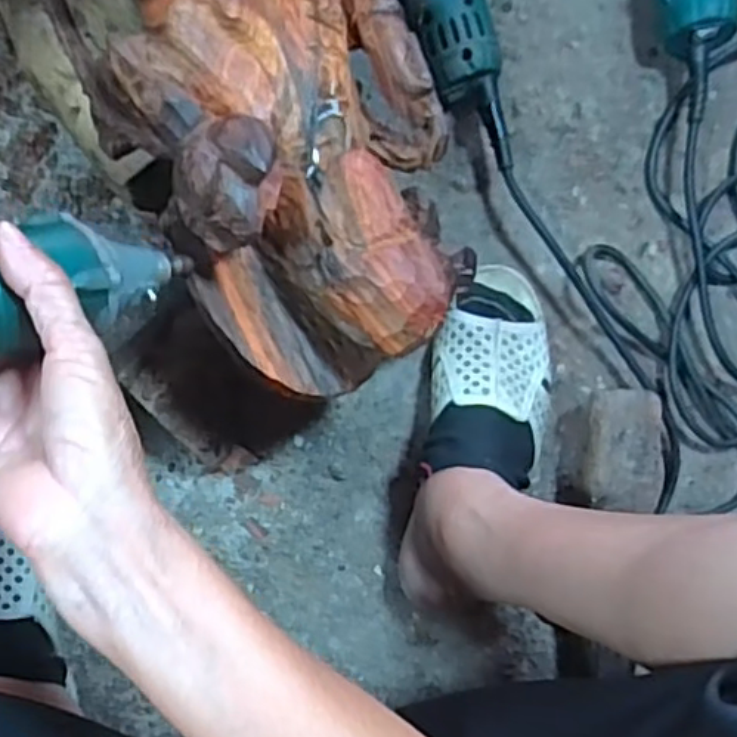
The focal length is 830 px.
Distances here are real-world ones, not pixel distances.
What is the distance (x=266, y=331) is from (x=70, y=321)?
148 mm

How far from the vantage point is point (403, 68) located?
19.22 inches

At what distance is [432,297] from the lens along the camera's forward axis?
1.453 feet

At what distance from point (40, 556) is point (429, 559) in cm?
28.9

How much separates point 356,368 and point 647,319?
247mm

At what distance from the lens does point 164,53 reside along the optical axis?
42.6 cm

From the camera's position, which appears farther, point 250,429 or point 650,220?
point 650,220

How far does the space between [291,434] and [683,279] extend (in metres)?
0.308

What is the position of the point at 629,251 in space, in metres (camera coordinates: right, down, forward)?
(0.190, -0.077, 0.637)

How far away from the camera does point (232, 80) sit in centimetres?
43.4

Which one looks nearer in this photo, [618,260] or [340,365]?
[340,365]

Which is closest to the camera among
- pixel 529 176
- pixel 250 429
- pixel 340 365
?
pixel 340 365

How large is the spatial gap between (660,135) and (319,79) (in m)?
0.294

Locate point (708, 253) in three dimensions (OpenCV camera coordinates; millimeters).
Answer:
(239, -74, 618)

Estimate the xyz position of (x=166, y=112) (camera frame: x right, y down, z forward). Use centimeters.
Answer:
(-9.2, -11.1, 40.0)

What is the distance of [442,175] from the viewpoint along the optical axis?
2.062 ft

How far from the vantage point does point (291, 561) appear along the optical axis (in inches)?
23.29

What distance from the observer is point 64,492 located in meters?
0.305

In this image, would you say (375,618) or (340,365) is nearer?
(340,365)

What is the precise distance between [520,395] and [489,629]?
0.176 metres

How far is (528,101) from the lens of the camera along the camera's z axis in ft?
2.082

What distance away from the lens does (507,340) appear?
59.0cm

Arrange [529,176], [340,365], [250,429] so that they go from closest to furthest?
[340,365], [250,429], [529,176]
